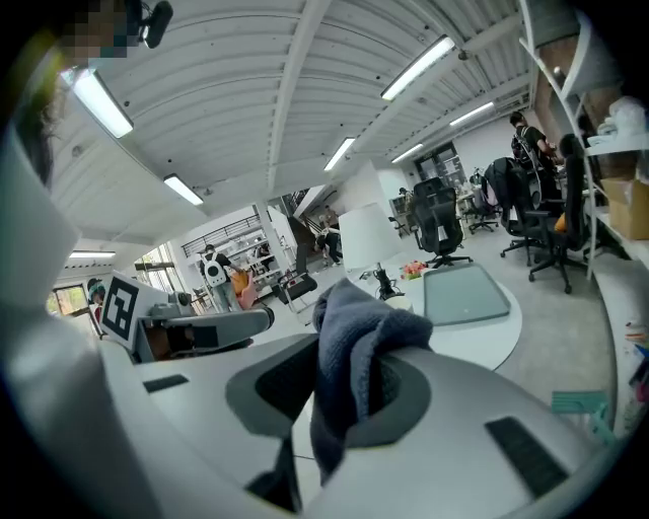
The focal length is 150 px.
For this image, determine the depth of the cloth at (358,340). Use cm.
Somewhere near 7.8 cm.
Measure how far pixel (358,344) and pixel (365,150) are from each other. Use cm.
463.9 cm
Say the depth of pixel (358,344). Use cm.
Looks like 7.8 cm.
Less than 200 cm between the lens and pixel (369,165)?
nope
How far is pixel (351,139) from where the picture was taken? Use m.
Somewhere near 2.344 m.
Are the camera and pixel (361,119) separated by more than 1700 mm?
yep
